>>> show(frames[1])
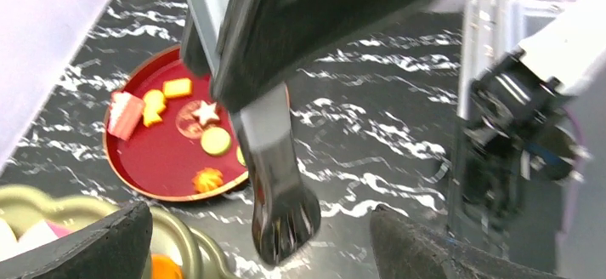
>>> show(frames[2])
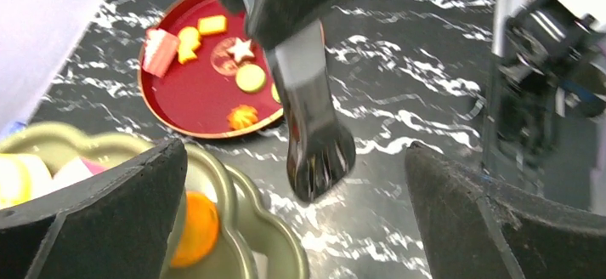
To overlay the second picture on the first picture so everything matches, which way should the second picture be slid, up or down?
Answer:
Down.
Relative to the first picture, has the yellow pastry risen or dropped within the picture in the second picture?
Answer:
Risen.
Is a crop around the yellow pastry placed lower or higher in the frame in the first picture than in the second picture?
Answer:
Lower.
